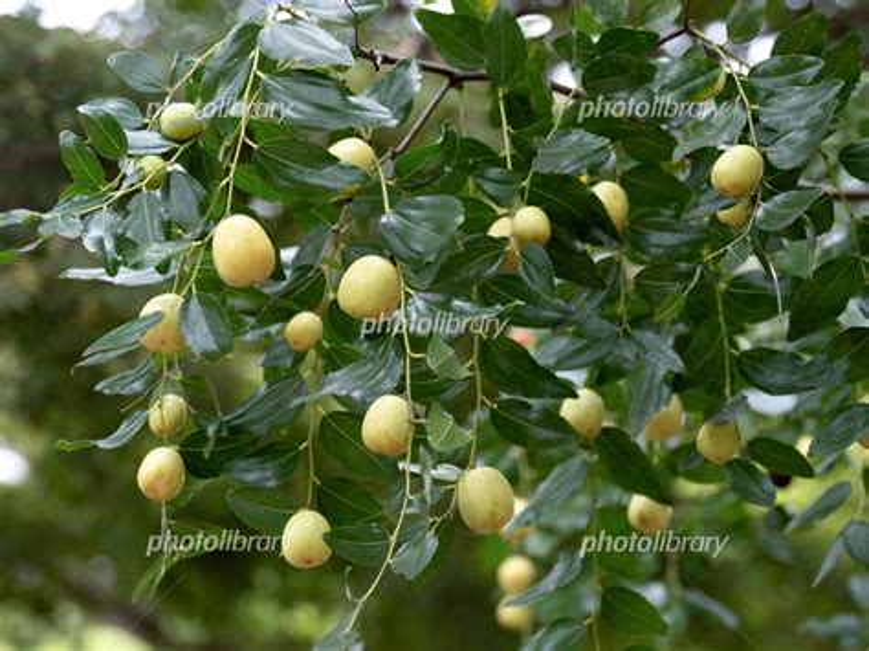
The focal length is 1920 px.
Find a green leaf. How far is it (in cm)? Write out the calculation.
Position in the image: (321, 103)
Endpoints: (263, 88), (395, 121)
Span in pixels = √((395 − 263)² + (121 − 88)²) = 136 px
True span ≈ 5.0 cm
Depth = focal length × true span ÷ span in pixels = 1920 × 5.0 ÷ 136 = 70.6 cm
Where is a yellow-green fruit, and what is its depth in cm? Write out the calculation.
Position in the image: (242, 252)
Endpoints: (230, 215), (252, 285)
Span in pixels = √((252 − 230)² + (285 − 215)²) = 73 px
True span ≈ 2.7 cm
Depth = focal length × true span ÷ span in pixels = 1920 × 2.7 ÷ 73 = 71.0 cm
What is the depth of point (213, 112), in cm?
71.3
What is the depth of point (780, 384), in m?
0.845
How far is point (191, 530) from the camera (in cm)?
79.5
